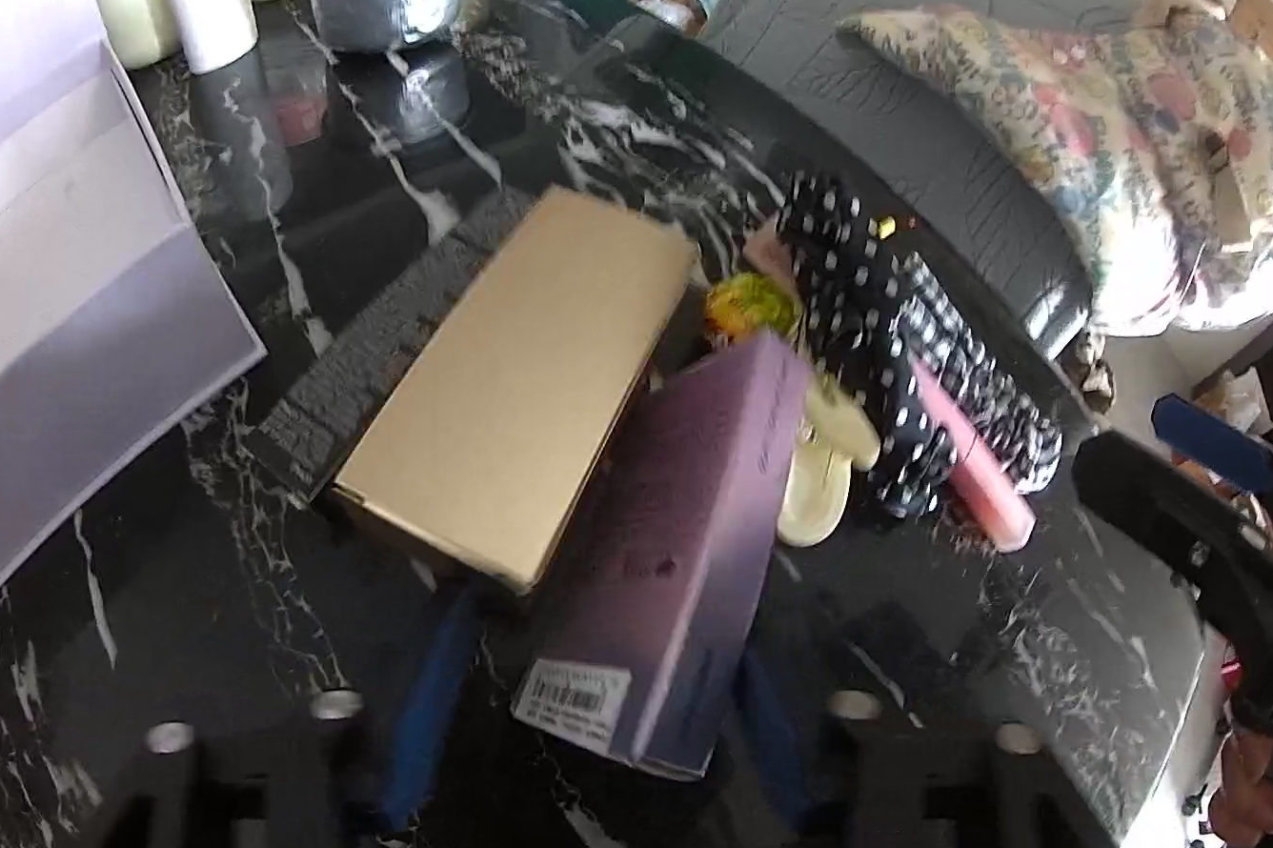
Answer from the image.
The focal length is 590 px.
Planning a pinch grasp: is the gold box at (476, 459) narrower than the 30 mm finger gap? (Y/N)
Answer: N
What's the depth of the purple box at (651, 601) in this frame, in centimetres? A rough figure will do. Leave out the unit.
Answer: 10
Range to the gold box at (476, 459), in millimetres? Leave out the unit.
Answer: 113
